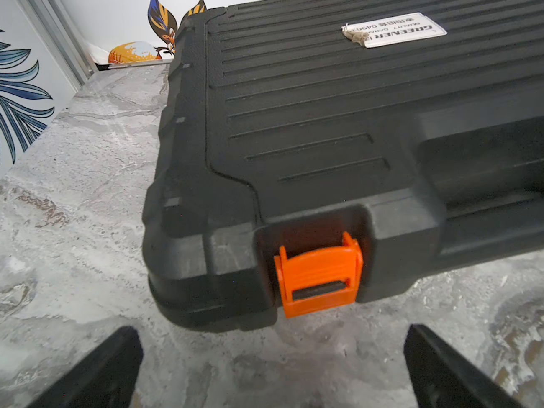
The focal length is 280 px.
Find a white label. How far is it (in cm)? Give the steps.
Pixel: (409, 26)
Endpoints: (348, 37), (435, 23)
Size in pixels = sqrt((435 - 348)**2 + (37 - 23)**2) = 88 px
Actual size ~ 6.7 cm
Depth = focal length * actual size / size in pixels = 280 * 6.7 / 88 = 21.3 cm
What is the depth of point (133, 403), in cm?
14.1
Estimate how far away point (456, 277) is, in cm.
16.3
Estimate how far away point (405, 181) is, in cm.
11.2
